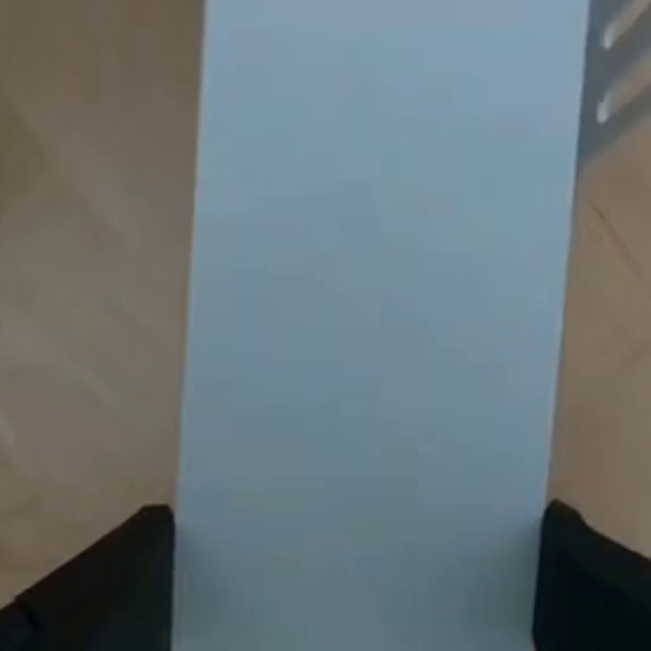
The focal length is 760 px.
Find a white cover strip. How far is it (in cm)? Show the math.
Position in the image: (390, 96)
Endpoints: (185, 400), (549, 422)
Span in pixels = sqrt((549 - 185)^2 + (422 - 400)^2) = 365 px
Actual span: about 5.2 cm
Distance = focal length * actual span / span in pixels = 760 * 5.2 / 365 = 10.8 cm
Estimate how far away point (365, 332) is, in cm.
10.9
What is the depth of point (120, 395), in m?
0.153
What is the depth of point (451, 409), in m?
0.109
